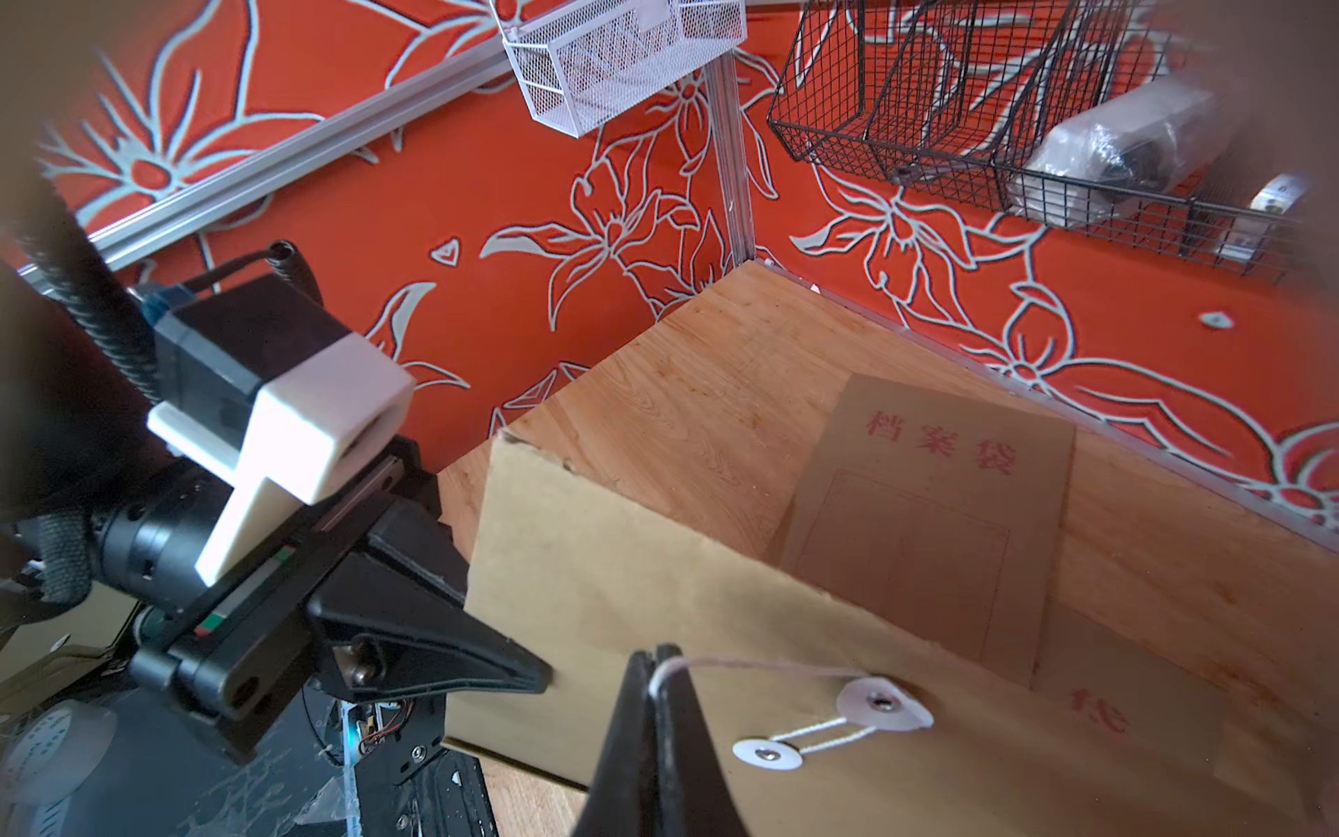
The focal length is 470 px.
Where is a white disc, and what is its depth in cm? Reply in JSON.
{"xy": [764, 754], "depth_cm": 16.4}
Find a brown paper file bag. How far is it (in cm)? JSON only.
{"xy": [593, 579], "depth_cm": 12.9}
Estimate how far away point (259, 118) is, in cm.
48.4
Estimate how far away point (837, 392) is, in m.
0.635
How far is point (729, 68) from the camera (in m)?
0.714
